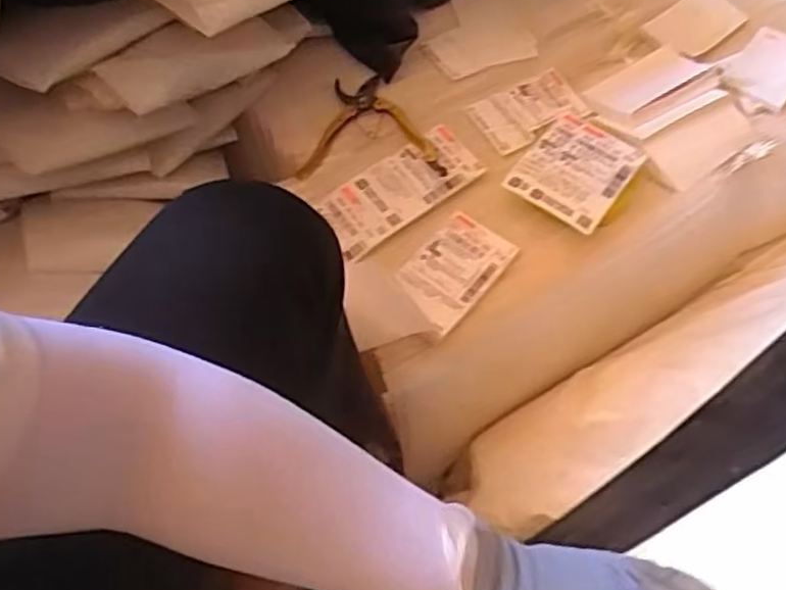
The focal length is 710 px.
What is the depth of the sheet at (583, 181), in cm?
73.2
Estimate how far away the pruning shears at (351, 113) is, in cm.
78.0
